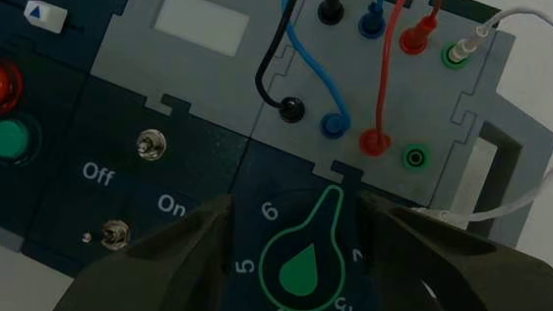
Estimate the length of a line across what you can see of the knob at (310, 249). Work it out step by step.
Physical size ≈ 3.7 cm
Edge pixels: (261, 251), (339, 249)
Apparent size = √((339 − 261)² + (251 − 249)²) = 78 px
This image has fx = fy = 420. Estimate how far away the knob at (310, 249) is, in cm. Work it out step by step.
Distance from the camera = focal length × physical size / apparent size = 420 × 3.7 / 78 = 19.9 cm
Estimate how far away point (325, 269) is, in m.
0.20
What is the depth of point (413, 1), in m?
0.22
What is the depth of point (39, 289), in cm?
32.0
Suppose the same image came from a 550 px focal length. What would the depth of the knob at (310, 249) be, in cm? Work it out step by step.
Distance from the camera = focal length × physical size / apparent size = 550 × 3.7 / 78 = 26.1 cm
